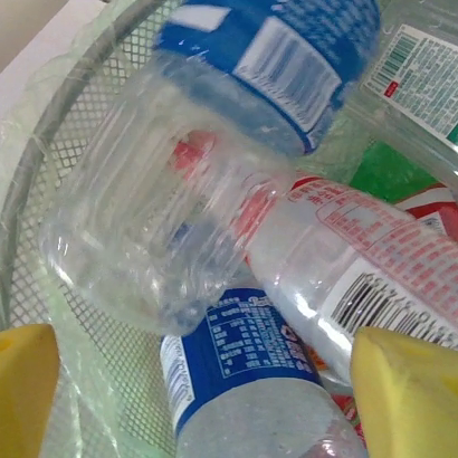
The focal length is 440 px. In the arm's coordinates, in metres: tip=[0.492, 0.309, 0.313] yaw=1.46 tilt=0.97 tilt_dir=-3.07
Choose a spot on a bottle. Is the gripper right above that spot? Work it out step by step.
Bottle: pixel (259, 56)
Spot straight below the gripper: (294, 397)
Offset right in the picture ≈ 0.016 m, ignoring height (the point only appears left of the landing spot because of the viewpoint)
Offset up in the picture ≈ 0.074 m
Picture right, in the arm's axes = (cos(yaw), sin(yaw)) = (cos(1.46), sin(1.46)) = (0.111, 0.994)
Picture up, in the arm's axes = (-sin(yaw), cos(yaw)) = (-0.994, 0.111)
Move = offset right × picture right + offset up × picture up = 0.016 × (0.111, 0.994) + 0.074 × (-0.994, 0.111) = (-0.072, 0.024) m
Target = tip + move = (0.492, 0.309) + (-0.072, 0.024) = (0.420, 0.333) m
Distance to move = √((-0.072)² + 0.024²) = 0.076 m
Lined up (within 0.02 m)? 0.076 ≥ 0.02, so no
